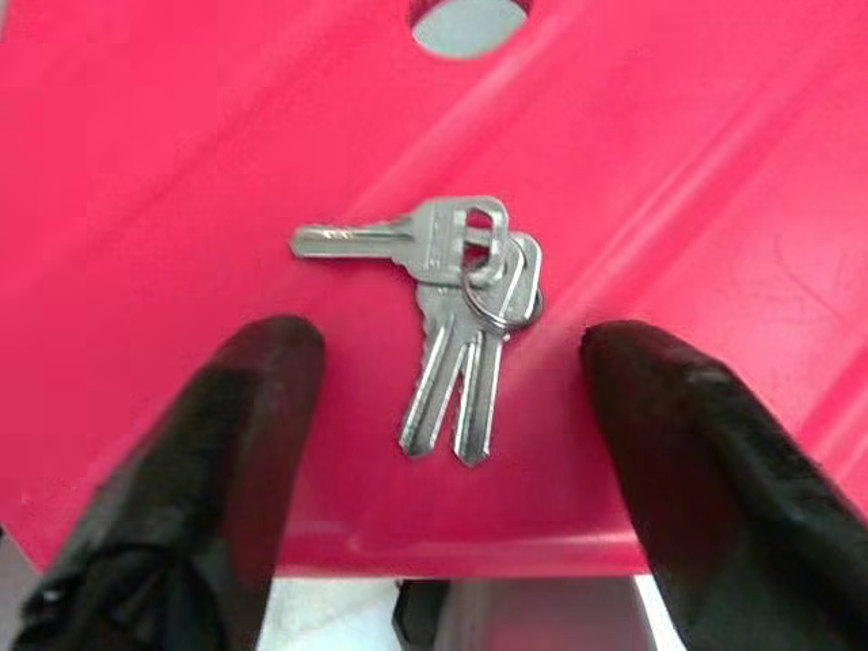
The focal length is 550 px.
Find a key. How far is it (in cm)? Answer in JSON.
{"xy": [426, 240], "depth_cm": 10.8}
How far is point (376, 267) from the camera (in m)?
0.114
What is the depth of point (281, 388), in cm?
7.5
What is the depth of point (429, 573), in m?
0.099
